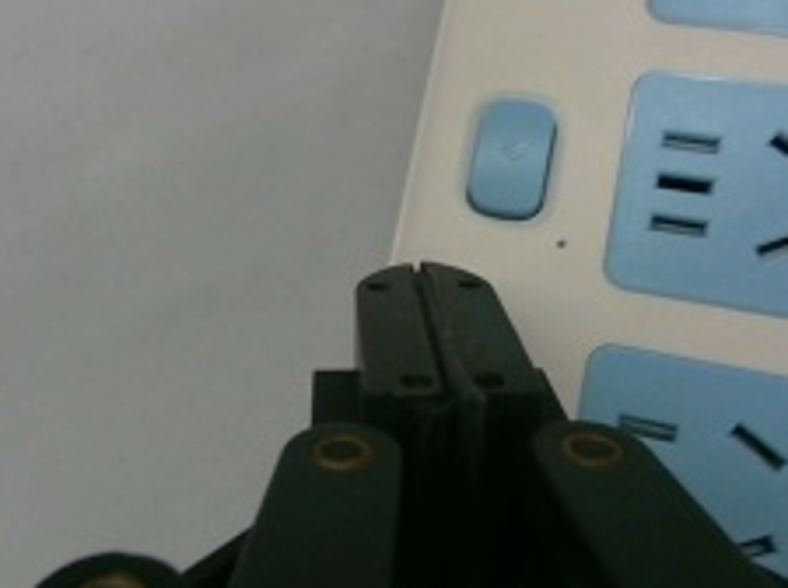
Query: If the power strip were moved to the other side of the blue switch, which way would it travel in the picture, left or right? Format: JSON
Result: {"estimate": "left"}
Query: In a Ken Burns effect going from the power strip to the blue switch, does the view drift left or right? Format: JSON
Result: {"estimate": "left"}
